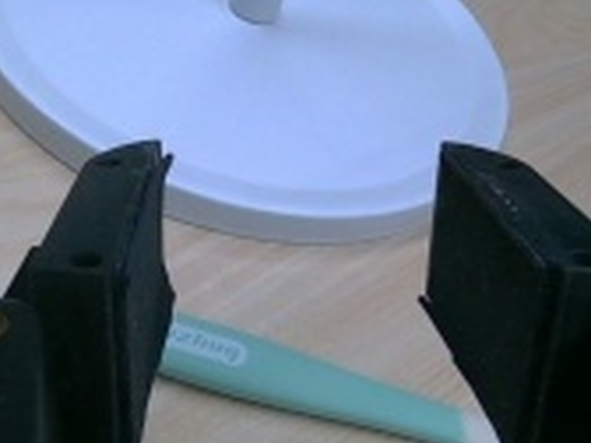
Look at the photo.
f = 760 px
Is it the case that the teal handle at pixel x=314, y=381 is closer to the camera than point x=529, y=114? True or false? True.
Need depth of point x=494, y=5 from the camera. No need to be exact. About 37cm.
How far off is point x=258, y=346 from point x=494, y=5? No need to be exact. About 25cm.
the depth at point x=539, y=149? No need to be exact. About 31cm.
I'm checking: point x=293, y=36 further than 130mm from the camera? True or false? True.
